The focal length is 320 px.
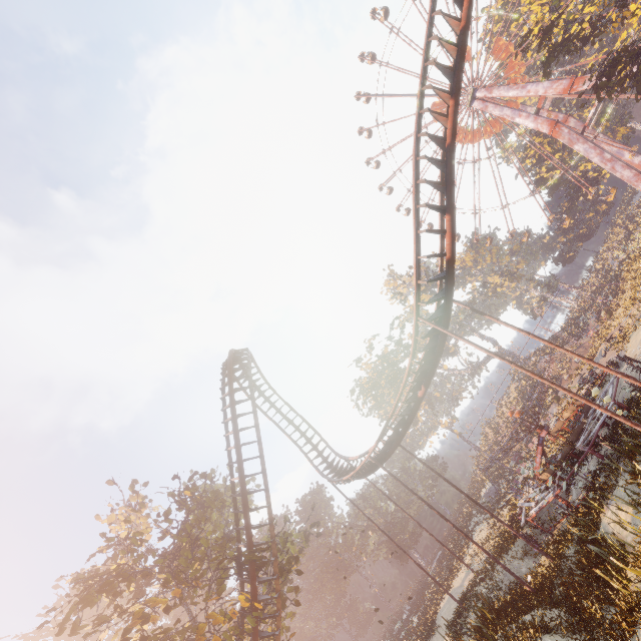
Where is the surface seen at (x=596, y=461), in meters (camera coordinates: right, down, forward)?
(15.11, 7.70, 17.55)

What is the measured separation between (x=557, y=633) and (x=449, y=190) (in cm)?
1634

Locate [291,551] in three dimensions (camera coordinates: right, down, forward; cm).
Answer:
(-207, 1674, 2323)

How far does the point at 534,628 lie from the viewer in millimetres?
11914

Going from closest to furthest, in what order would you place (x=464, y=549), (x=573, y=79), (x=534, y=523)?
(x=534, y=523)
(x=464, y=549)
(x=573, y=79)

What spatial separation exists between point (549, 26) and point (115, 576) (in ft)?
165

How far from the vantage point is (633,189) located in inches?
2625

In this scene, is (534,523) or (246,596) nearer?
(246,596)

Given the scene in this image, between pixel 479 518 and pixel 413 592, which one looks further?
pixel 413 592

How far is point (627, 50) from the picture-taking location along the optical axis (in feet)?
80.4

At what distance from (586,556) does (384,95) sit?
63.0 metres

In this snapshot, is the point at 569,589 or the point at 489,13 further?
the point at 489,13

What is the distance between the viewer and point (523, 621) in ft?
40.1

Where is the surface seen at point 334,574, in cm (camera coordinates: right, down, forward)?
(266, 4996, 6306)

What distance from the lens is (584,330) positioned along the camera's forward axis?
1918 inches

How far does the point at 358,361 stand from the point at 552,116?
43.6 meters

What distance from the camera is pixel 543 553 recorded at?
52.2 ft

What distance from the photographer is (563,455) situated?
64.1 feet

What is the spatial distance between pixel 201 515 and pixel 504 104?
60.7m

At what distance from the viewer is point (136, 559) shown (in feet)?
59.7

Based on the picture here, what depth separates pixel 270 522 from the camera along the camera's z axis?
18.4 meters

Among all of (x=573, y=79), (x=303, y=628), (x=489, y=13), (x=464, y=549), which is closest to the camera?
(x=464, y=549)

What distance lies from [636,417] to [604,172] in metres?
50.0
